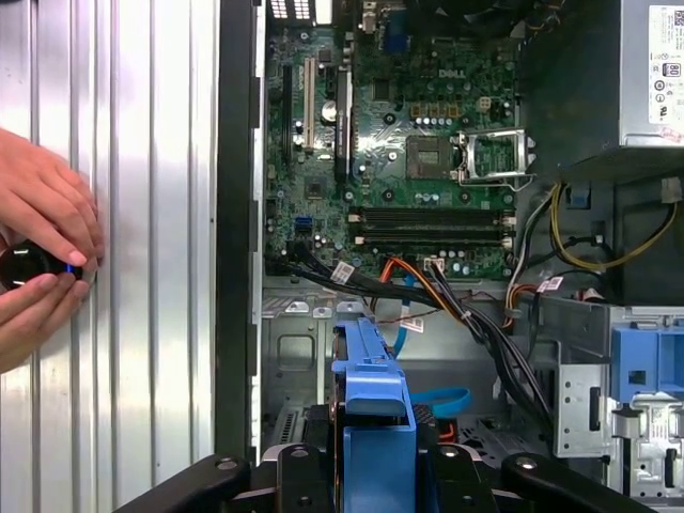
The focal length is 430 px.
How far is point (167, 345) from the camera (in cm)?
42.9
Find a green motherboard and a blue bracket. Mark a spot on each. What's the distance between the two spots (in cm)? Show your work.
Green motherboard: pixel (361, 187), depth: about 41.4 cm
Blue bracket: pixel (378, 448), depth: about 12.0 cm
Gap across the image: about 12.5 cm
Depth gap = 41.4 - 12.0 = 29.4 cm
Distance = sqrt(gap across the image^2 + depth gap^2) = sqrt(12.5^2 + 29.4^2) = 31.9 cm
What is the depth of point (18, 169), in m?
0.38
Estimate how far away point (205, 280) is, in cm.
43.0
